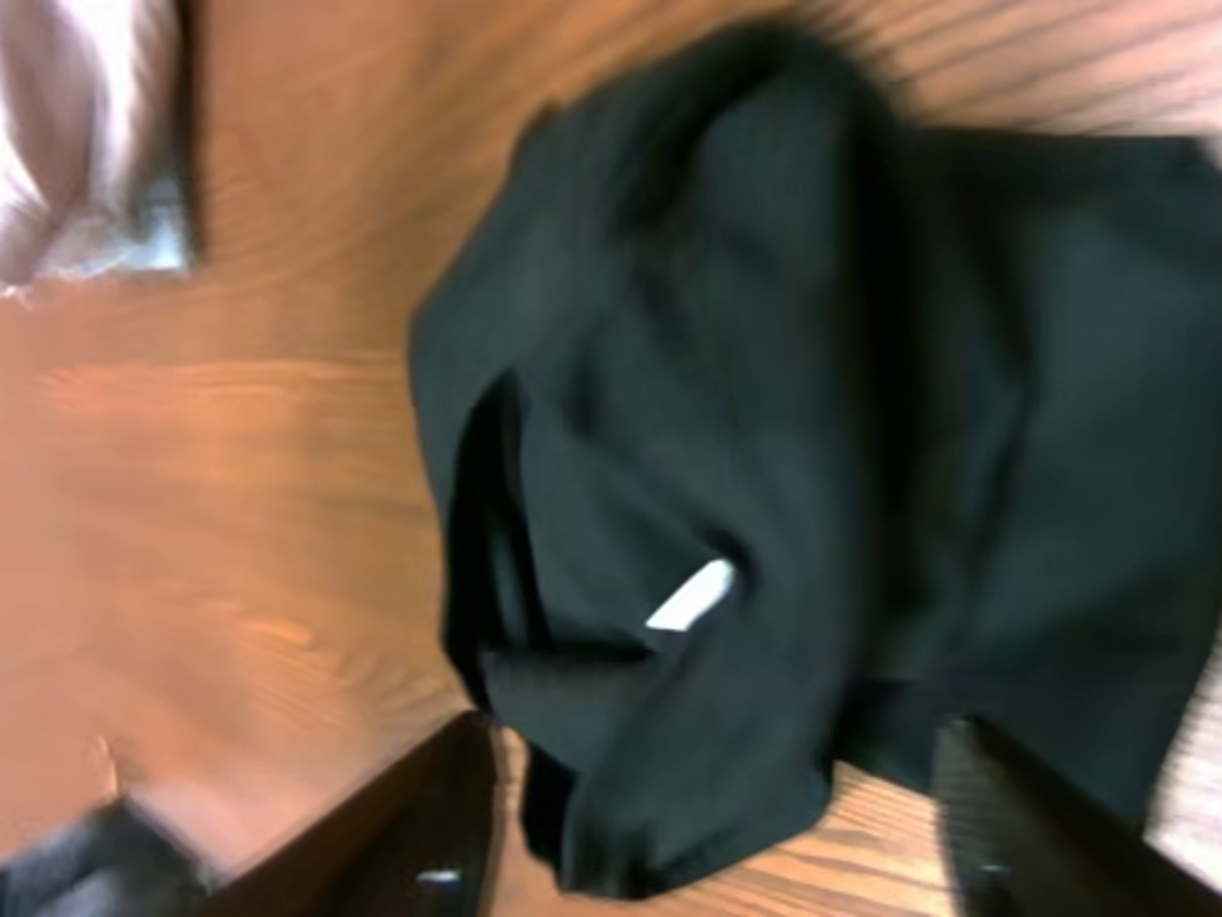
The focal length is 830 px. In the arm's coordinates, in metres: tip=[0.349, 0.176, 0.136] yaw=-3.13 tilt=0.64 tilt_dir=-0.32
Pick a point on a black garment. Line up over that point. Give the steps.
Black garment: pixel (846, 347)
Going straight down, the gripper lands at: (1037, 494)
Gap right in the image ≈ -0.044 m
Gap up in the image ≈ 0.036 m
Image right, in the arm's axes = (cos(yaw), sin(yaw)) = (cos(-3.13), sin(-3.13)) = (-1.000, -0.012)
Image up, in the arm's axes = (-sin(yaw), cos(yaw)) = (0.012, -1.000)
Move = gap right · image right + gap up · image up = -0.044 · (-1.000, -0.012) + 0.036 · (0.012, -1.000) = (0.044, -0.035) m
New position = tip + move = (0.349, 0.176) + (0.044, -0.035) = (0.393, 0.141) m
Distance to move = √(0.044² + (-0.035)²) = 0.056 m
Lined up before the move (within 0.02 m)? 0.056 ≥ 0.02, so no
